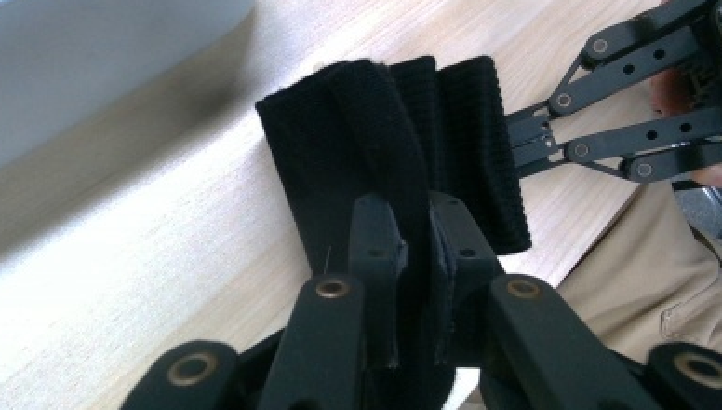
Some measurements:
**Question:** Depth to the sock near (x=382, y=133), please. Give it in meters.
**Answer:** About 0.10 m.

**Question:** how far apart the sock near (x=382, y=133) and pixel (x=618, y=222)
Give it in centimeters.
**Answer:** It comes to 27 cm.

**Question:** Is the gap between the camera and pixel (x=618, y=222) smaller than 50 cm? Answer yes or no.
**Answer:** yes

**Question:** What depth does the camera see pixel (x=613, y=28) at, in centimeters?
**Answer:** About 15 cm from the camera.

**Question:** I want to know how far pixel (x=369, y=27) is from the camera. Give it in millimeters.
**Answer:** Close to 179 mm.

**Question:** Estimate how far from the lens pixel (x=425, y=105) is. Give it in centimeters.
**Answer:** The camera is 14 cm from pixel (x=425, y=105).

